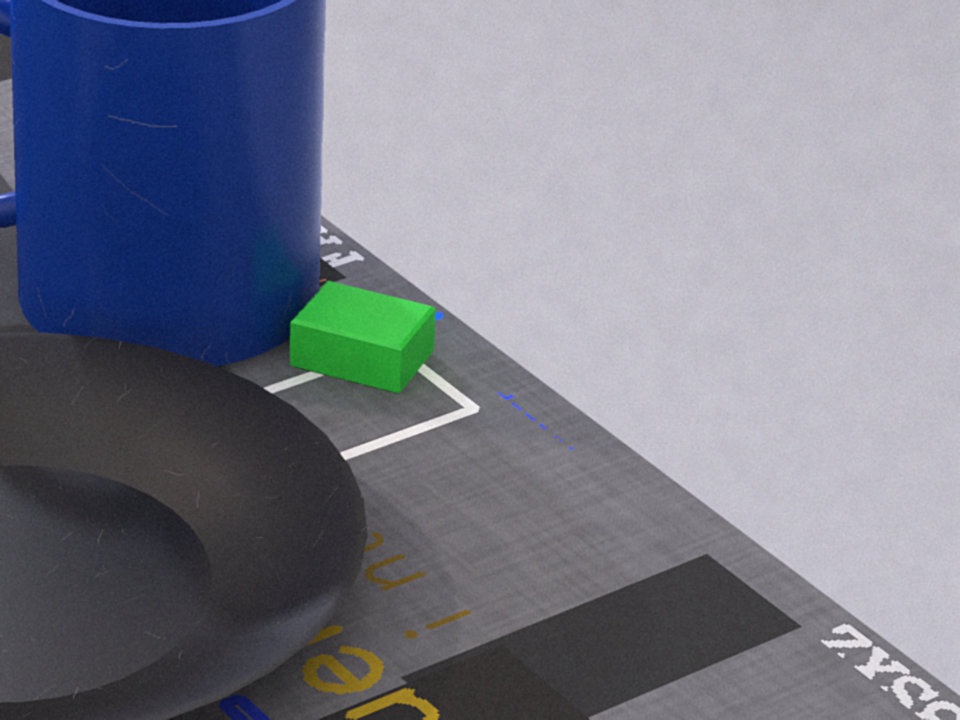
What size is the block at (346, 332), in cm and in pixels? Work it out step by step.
Actual size ≈ 4.2 cm
Endpoints: (293, 319), (430, 353)
Size in the image = sqrt((430 - 293)^2 + (353 - 319)^2) = 141 px
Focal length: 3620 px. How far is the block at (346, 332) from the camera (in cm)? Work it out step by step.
Distance = focal length * actual size / size in the image = 3620 * 4.2 / 141 = 107.8 cm
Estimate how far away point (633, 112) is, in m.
2.964
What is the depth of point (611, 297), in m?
2.712
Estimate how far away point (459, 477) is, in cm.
100.8
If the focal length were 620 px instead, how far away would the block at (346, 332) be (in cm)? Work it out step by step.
Distance = focal length * actual size / size in the image = 620 * 4.2 / 141 = 18.5 cm
